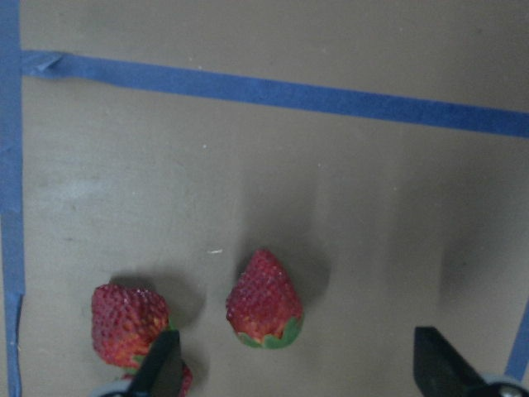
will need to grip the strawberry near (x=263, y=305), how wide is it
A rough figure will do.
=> 3 cm.
